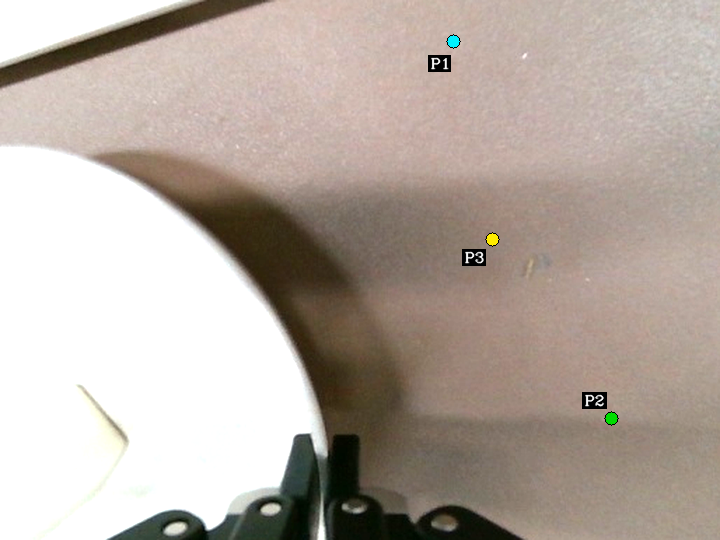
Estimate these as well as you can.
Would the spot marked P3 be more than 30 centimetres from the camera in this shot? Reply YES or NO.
NO
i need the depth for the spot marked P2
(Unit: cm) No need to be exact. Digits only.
14
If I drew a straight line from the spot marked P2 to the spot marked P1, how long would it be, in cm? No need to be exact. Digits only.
11
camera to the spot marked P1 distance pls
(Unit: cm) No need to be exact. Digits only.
13
